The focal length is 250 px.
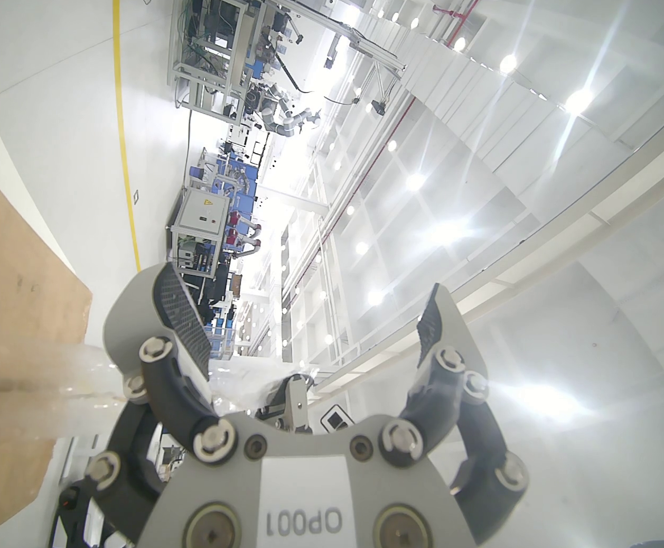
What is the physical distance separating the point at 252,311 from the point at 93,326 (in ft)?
21.633

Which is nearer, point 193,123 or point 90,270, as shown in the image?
point 90,270

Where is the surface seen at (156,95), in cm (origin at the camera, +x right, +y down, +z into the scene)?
(-176.1, -179.7, 229.2)

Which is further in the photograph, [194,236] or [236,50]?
[194,236]

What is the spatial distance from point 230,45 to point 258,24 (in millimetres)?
674

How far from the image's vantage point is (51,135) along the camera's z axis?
41.29 inches

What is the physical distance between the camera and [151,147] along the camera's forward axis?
251.6 cm

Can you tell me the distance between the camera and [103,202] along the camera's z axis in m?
1.772

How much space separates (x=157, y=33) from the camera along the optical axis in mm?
1894

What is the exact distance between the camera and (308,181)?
9060mm

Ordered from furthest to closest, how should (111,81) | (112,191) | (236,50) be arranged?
(236,50) → (112,191) → (111,81)

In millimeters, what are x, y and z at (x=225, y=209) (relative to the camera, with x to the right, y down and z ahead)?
(-2008, -1215, 4600)

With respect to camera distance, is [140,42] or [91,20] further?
[140,42]

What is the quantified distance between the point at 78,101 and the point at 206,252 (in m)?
3.572

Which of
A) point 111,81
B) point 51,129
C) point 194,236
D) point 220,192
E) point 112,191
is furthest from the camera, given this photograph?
point 220,192

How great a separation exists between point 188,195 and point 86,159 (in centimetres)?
315.7

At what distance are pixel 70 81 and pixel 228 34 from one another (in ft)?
8.600

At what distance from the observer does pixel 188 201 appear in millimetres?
4257

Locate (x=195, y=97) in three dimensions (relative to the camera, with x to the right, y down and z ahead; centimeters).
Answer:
(-177.8, -230.5, 304.8)

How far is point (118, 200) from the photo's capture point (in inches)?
79.69

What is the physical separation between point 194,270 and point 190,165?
2.099 metres

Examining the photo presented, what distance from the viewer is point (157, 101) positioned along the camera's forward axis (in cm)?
234.7

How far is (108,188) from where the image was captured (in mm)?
1802
